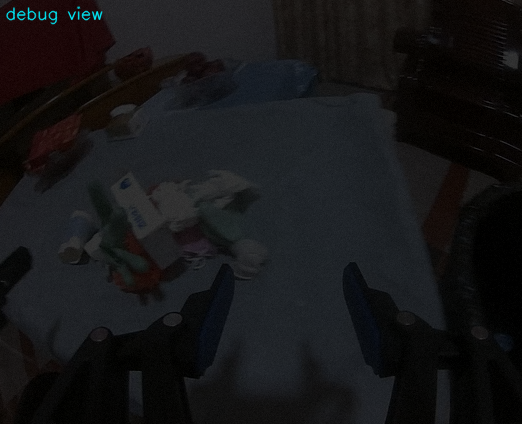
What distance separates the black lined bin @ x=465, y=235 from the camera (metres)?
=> 0.211 m
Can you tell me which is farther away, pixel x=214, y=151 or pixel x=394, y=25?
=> Pixel x=394, y=25
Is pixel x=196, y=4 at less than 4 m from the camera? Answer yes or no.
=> Yes
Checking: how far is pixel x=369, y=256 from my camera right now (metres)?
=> 0.256 m
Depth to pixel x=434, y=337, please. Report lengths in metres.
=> 0.058 m
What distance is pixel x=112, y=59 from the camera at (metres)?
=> 1.363 m
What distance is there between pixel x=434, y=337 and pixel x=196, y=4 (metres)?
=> 2.350 m
